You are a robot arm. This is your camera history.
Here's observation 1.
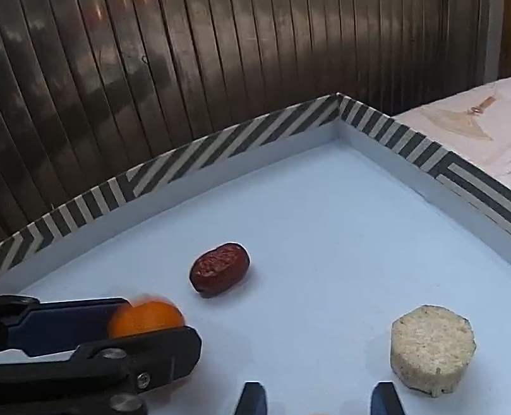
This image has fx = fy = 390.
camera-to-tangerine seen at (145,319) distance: 5 inches.
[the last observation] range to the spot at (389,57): 18 inches.
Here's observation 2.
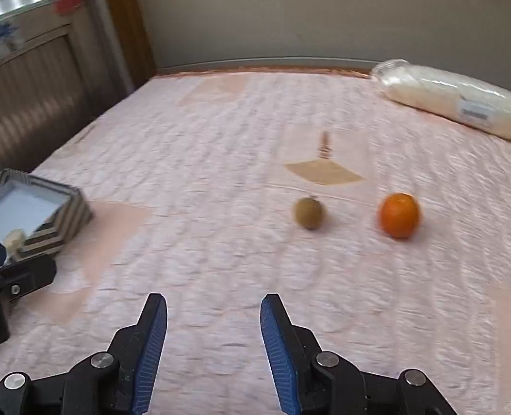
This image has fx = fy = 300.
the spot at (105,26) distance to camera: 24 inches.
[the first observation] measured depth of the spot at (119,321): 6 inches.
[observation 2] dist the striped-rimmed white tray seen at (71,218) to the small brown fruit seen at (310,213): 8 inches.
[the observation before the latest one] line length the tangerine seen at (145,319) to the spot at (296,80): 13 inches.
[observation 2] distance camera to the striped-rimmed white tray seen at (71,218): 9 inches.
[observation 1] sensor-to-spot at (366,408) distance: 5 inches.
